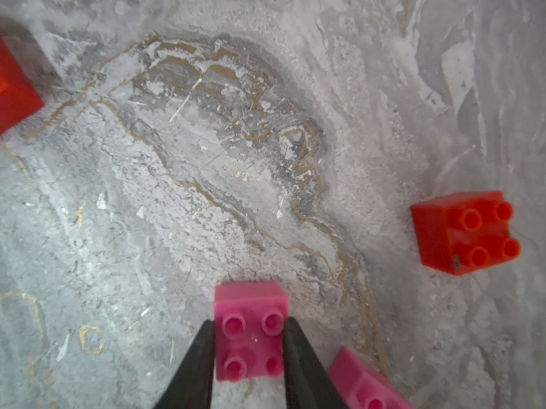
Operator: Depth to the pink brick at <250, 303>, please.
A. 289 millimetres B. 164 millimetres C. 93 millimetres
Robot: C
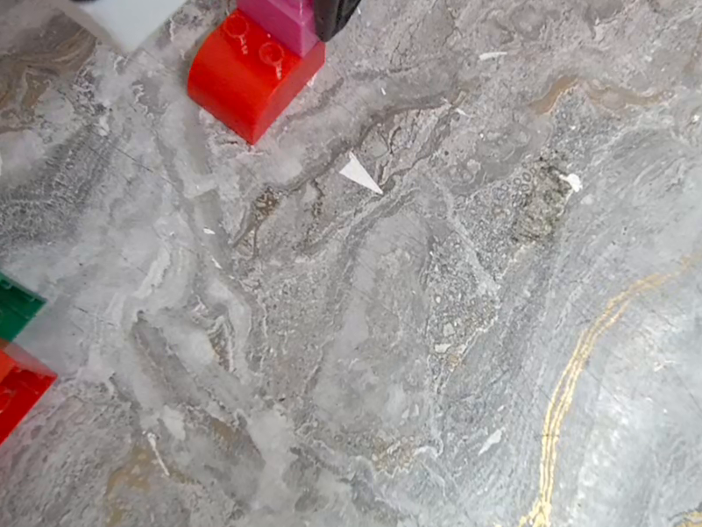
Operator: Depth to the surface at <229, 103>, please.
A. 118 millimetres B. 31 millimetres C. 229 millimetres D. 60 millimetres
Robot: C
